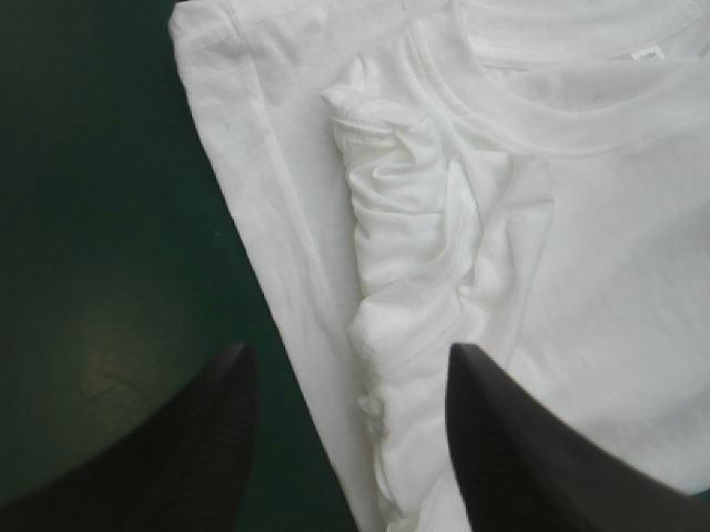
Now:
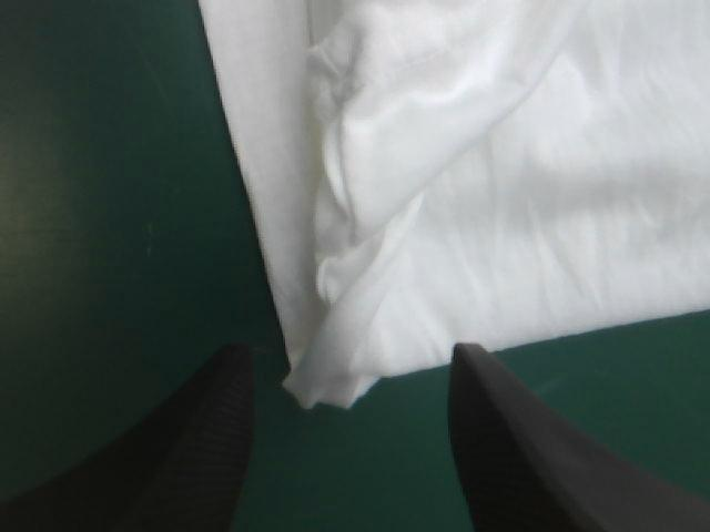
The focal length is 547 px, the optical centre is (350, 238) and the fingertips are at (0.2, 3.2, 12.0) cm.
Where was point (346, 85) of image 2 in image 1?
[380, 425]
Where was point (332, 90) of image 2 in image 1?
[373, 426]
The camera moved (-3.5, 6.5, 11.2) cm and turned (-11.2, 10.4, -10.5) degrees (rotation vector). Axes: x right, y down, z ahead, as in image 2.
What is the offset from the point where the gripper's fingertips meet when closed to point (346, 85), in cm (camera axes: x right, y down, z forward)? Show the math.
In image 1: (380, 425)
Lens distortion: small
Corrected for the turn = (380, 425) rotated by (11.2, -10.4, 10.5) degrees = (257, 307)
Disparity in y = 307 - 85 = 222 px
Pixels from centre = 307 - 238 = 69 px
Depth = (focal length × move down - pixels from centre × move ahead) / disparity = (547 × 6.5 - 69 × 11.2) / 222 = (3555.5 - 772.8) / 222 = 2782.7 / 222 = 12.5 cm
Right of the camera = (x - centre x) × depth / focal length = (346 - 350) × 12.5 / 547 = -0.1 cm
Down from the camera = (y - centre y) × depth / focal length = (85 - 238) × 12.5 / 547 = -3.5 cm
From the fingertips = (right, down, depth) - fingertips = (-0.1, -3.5, 12.5) - (0.2, 3.2, 12.0) = (-0.3, -6.7, 0.5) cm
Is that point where the fingertips would close? no
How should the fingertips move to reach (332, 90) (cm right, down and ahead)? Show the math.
In image 1: (373, 426)
Lens distortion: small
Corrected for the turn = (373, 426) rotated by (11.2, -10.4, 10.5) degrees = (251, 307)
Disparity in y = 307 - 90 = 217 px
Pixels from centre = 307 - 238 = 69 px
Depth = (focal length × move down - pixels from centre × move ahead) / disparity = (547 × 6.5 - 69 × 11.2) / 217 = (3555.5 - 772.8) / 217 = 2782.7 / 217 = 12.8 cm
Right of the camera = (x - centre x) × depth / focal length = (332 - 350) × 12.8 / 547 = -0.4 cm
Down from the camera = (y - centre y) × depth / focal length = (90 - 238) × 12.8 / 547 = -3.5 cm
From the fingertips = (right, down, depth) - fingertips = (-0.4, -3.5, 12.8) - (0.2, 3.2, 12.0) = (-0.6, -6.7, 0.8) cm
Is that point where the fingertips would close? no
